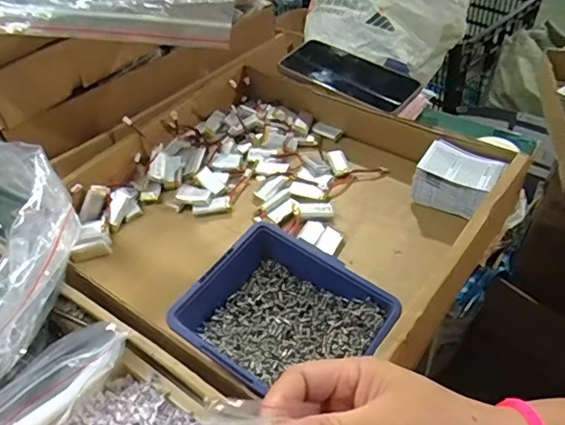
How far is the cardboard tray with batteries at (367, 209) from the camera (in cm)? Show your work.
Edges: (388, 117), (220, 392)
Actual size ~ 31.8 cm
Apparent size = sqrt((388 - 220)**2 + (392 - 117)**2) = 322 px
Focal length ~ 520 px
Depth = focal length * actual size / apparent size = 520 * 31.8 / 322 = 51.4 cm
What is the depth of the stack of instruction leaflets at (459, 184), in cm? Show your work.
Edges: (416, 165), (489, 192)
Actual size ~ 7.8 cm
Apparent size = sqrt((489 - 416)**2 + (192 - 165)**2) = 78 px
Depth = focal length * actual size / apparent size = 520 * 7.8 / 78 = 52.0 cm
